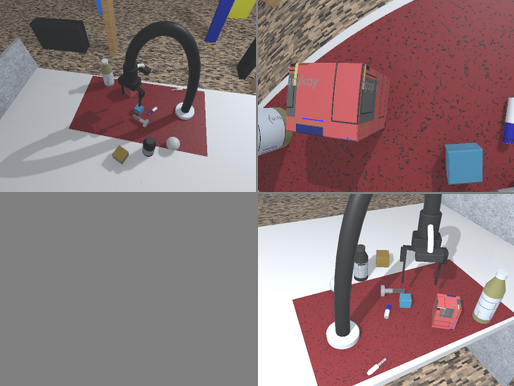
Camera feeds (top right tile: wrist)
Comparing the box at (336, 100) and the battery at (511, 120), the smaller distance from the camera belongs to the box.
Checking the point at (427, 150) against the cube at (464, 163), the farther from the camera turns out to be the point at (427, 150).
The point at (403, 139) has a depth from the camera of 0.218 m.
